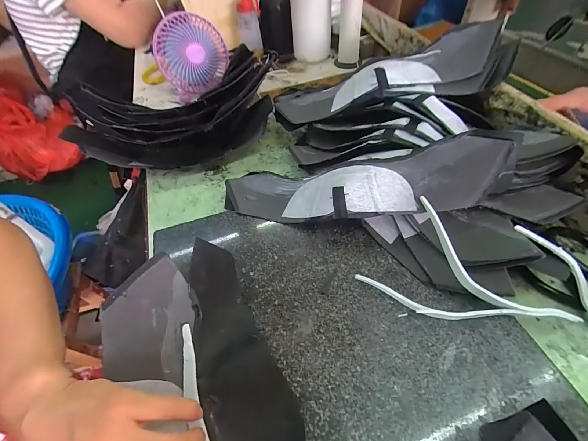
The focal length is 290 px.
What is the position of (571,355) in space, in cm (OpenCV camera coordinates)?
(26.6, 13.0, 27.8)

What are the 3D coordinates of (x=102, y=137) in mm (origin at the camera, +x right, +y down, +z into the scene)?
(-308, -133, 466)

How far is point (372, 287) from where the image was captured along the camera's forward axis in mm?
304

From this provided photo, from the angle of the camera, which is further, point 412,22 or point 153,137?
point 412,22

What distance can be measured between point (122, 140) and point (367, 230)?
16.08 inches

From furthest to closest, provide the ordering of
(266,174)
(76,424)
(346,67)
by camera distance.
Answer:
(346,67) → (266,174) → (76,424)

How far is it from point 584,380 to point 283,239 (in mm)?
316

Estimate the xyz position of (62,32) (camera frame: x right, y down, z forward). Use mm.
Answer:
(-598, -485, 747)

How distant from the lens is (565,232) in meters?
0.354

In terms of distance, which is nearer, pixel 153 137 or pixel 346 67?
pixel 153 137

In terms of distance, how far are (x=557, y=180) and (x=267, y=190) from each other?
14.61 inches

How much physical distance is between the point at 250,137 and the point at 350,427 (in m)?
0.391

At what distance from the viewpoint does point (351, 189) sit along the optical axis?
1.070 feet

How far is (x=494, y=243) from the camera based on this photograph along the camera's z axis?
292 mm

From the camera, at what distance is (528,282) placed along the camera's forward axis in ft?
1.068

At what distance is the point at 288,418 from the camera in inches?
9.12

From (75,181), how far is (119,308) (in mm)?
1773

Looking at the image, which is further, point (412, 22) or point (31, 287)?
point (412, 22)

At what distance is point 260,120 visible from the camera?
438 mm

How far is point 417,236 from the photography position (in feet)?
1.080

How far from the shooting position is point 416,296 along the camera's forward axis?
0.968 ft

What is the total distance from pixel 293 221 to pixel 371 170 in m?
0.113

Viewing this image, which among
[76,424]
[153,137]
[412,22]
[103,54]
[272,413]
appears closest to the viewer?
[76,424]
